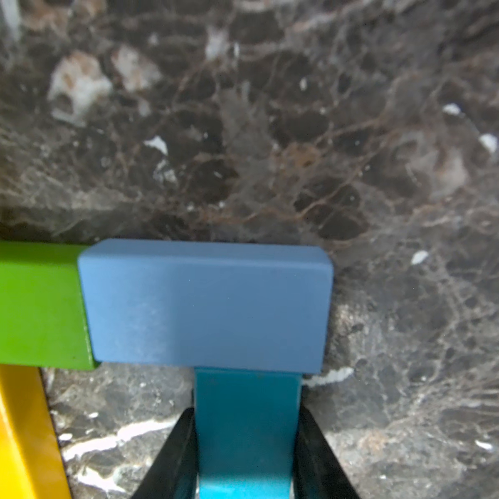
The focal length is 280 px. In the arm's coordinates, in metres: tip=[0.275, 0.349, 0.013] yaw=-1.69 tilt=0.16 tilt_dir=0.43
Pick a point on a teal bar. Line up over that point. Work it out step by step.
Teal bar: at (247, 433)
Where the gripper would land: (244, 414)
Offset right in the picture ≈ 0.001 m
Offset up in the picture ≈ 0.008 m (measured in the arm's xy plane; from this camera angle, the point appears below the landing spot)
Picture right, in the arm's axes = (cos(yaw), sin(yaw)) = (cos(-1.69), sin(-1.69)) = (-0.119, -0.993)
Picture up, in the arm's axes = (-sin(yaw), cos(yaw)) = (0.993, -0.119)
Move = offset right * picture right + offset up * picture up = 0.001 * (-0.119, -0.993) + 0.008 * (0.993, -0.119) = (0.008, -0.002) m
New position = tip + move = (0.275, 0.349) + (0.008, -0.002) = (0.283, 0.347) m
Length of the move = sqrt(0.008^2 + (-0.002)^2) = 0.008 m
Lined up before moving (within 0.02 m)? 0.008 < 0.02, so yes
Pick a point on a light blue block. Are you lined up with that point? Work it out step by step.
Light blue block: at (206, 307)
Where the gripper would land: (244, 414)
Offset right in the picture ≈ -0.009 m
Offset up in the picture ≈ 0.045 m
Picture right, in the arm's axes = (cos(yaw), sin(yaw)) = (cos(-1.69), sin(-1.69)) = (-0.119, -0.993)
Picture up, in the arm's axes = (-sin(yaw), cos(yaw)) = (0.993, -0.119)
Move = offset right * picture right + offset up * picture up = -0.009 * (-0.119, -0.993) + 0.045 * (0.993, -0.119) = (0.046, 0.004) m
New position = tip + move = (0.275, 0.349) + (0.046, 0.004) = (0.321, 0.353) m
Length of the move = sqrt(0.046^2 + 0.004^2) = 0.046 m
Lined up (within 0.02 m)? 0.046 >= 0.02, so no
